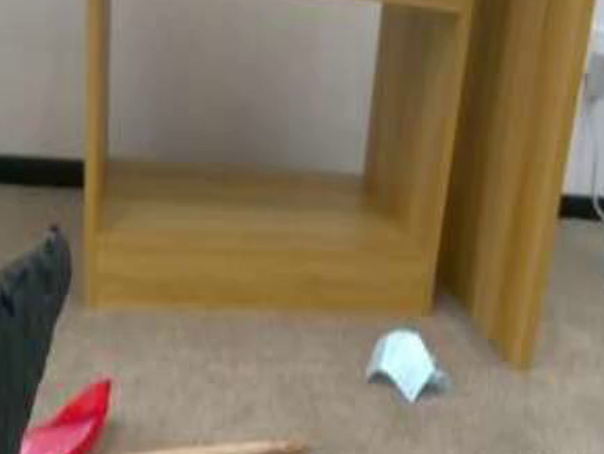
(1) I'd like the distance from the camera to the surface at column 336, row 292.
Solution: 112.1 centimeters
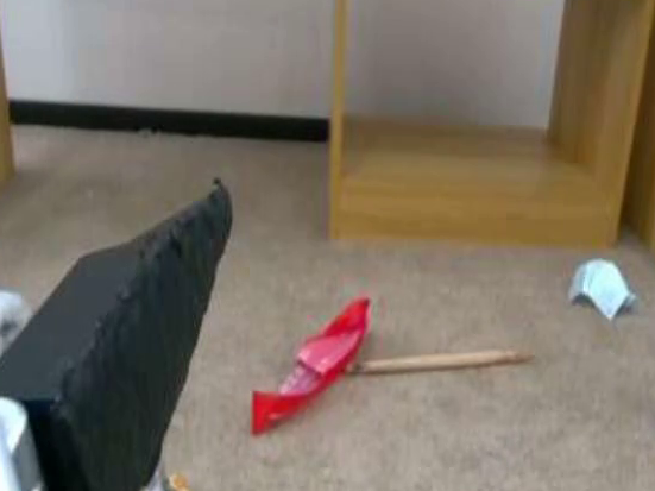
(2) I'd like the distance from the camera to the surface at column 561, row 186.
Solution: 111.9 centimeters
